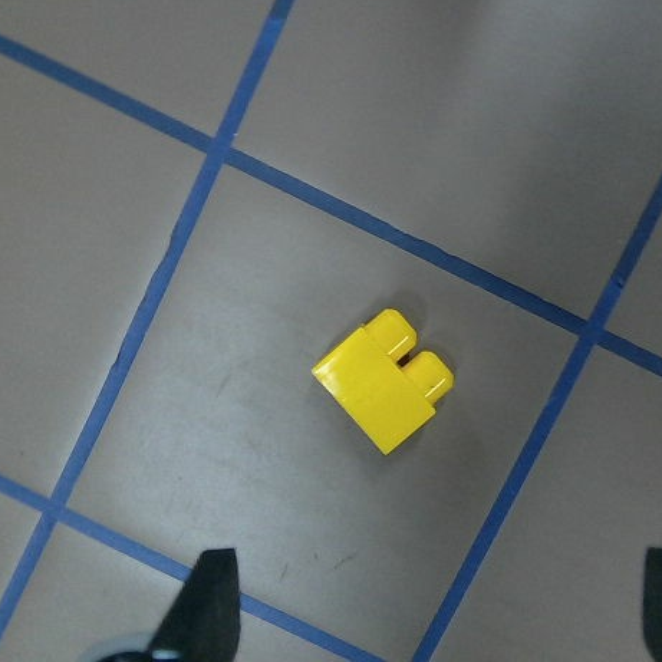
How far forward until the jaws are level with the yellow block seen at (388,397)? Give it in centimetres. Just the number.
20.4

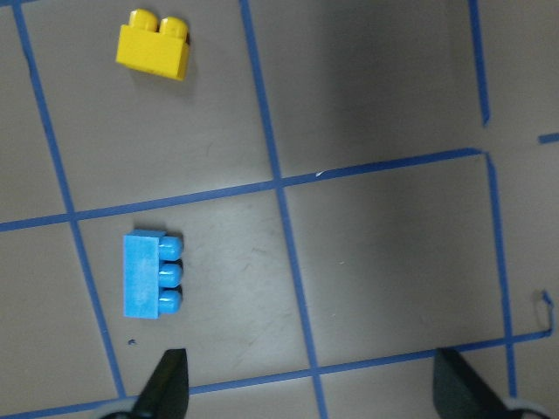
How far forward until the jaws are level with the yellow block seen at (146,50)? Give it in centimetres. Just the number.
26.7

